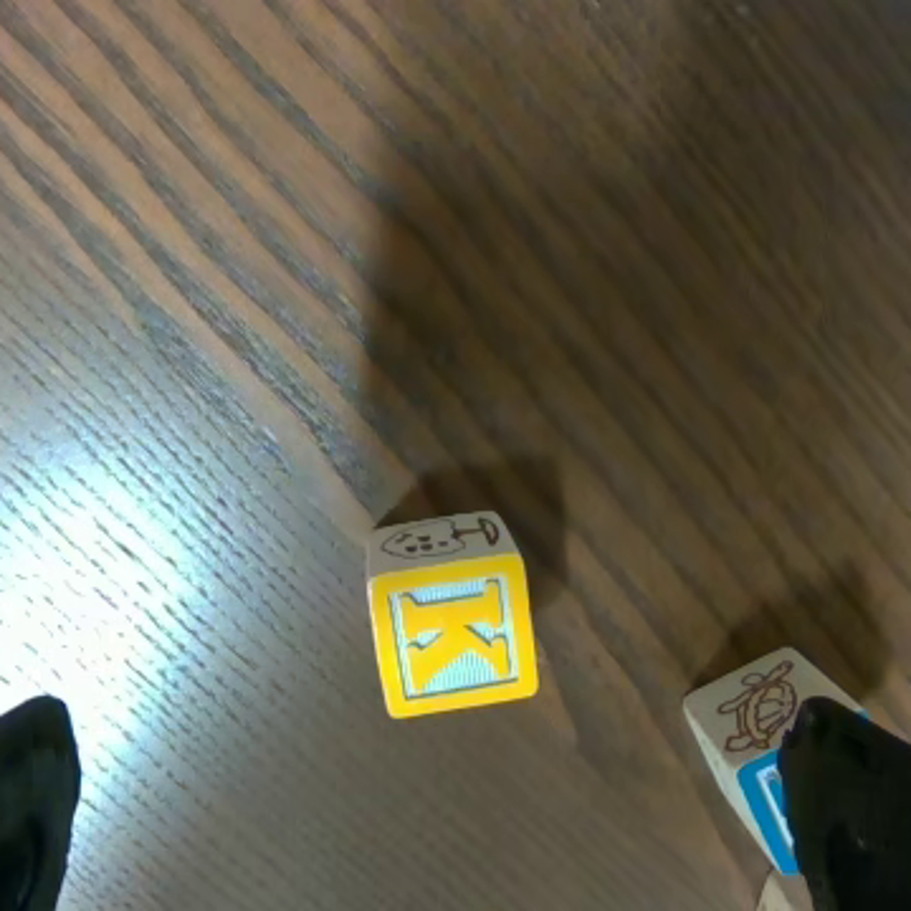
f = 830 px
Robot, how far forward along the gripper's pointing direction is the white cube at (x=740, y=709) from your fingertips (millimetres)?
Roughly 69 millimetres.
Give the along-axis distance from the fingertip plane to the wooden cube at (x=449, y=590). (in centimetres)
Roughly 6 centimetres.
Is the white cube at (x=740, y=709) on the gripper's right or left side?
Right.
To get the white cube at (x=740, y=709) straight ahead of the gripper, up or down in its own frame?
Down.
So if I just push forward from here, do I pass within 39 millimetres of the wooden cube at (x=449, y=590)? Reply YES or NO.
YES.
